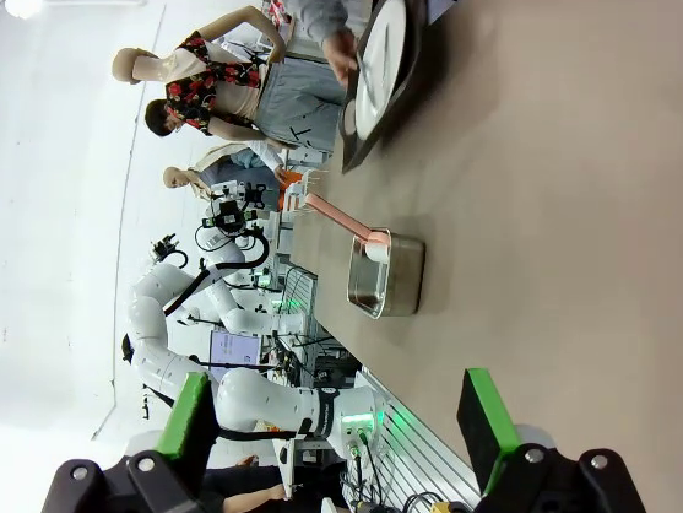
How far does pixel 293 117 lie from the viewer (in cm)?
165.9

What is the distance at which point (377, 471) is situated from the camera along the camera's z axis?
101.5 cm

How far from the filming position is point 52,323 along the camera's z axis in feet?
14.557

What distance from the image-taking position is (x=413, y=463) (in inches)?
33.47

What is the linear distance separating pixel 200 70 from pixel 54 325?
173.27 inches

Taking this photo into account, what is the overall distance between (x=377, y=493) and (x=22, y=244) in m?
5.085

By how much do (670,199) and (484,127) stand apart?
0.901 ft

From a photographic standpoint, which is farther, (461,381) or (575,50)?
(461,381)

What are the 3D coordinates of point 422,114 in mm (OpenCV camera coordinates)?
(126, -221, 664)

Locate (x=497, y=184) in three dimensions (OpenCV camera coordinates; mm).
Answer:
(168, -78, 457)

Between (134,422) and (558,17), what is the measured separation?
551.1 centimetres

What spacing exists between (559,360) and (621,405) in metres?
0.077

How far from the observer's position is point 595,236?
0.313m

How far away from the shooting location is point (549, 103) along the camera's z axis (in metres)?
0.376

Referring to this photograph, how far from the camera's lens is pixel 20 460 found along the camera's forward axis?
10.179 feet

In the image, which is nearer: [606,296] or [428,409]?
[606,296]

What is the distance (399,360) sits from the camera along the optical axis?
651 mm

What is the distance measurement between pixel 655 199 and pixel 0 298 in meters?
5.841

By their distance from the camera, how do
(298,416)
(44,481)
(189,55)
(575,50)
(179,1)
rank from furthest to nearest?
(179,1)
(44,481)
(189,55)
(298,416)
(575,50)

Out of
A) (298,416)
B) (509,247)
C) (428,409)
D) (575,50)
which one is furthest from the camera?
(298,416)

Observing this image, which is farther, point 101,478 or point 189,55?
point 189,55

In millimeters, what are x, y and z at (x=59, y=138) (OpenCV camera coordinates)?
(-3276, -1390, 4329)

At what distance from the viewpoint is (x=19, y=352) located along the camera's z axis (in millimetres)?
4280
